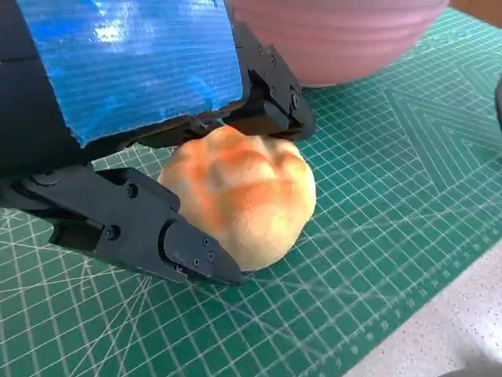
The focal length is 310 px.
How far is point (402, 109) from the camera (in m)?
0.25
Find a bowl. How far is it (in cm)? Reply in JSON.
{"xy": [338, 39], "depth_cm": 18.2}
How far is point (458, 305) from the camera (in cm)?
15.0
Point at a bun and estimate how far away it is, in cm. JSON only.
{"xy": [240, 192], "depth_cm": 12.5}
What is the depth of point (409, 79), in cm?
28.3
